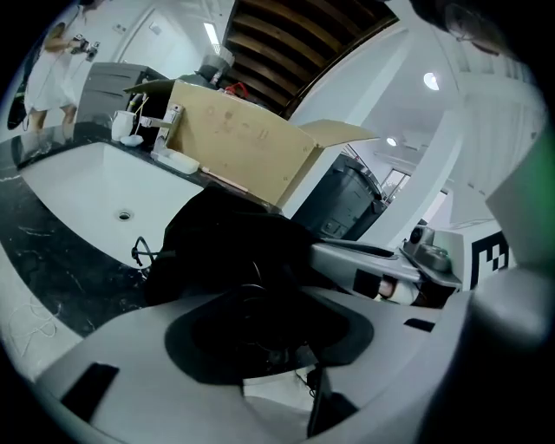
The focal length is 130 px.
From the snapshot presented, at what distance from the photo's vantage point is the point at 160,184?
10.07 inches

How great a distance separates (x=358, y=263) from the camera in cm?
8.6

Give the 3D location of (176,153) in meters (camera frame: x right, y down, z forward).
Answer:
(-0.314, -0.215, 0.325)

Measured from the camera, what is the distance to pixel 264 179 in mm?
466

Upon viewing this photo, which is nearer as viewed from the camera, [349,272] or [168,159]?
[349,272]

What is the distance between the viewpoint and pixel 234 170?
0.43 metres

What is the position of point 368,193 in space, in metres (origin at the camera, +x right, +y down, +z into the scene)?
(0.729, -0.225, 0.907)

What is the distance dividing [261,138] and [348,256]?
41.5 centimetres

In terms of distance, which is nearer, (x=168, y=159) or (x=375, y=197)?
(x=168, y=159)

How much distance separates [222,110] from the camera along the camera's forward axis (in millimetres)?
305

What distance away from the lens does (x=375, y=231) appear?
1000mm

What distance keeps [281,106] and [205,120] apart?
2077mm

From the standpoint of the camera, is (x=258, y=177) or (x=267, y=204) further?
(x=267, y=204)

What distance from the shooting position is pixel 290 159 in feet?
1.39

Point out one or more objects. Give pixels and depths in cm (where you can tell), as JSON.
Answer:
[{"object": "black bag", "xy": [234, 247]}, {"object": "white sink", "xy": [78, 187]}, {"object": "cardboard sheet", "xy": [243, 143], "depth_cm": 37.6}]

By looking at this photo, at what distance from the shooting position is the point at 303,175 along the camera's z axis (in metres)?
0.72

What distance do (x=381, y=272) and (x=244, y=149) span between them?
45.4 centimetres

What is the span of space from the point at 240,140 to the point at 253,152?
0.06m
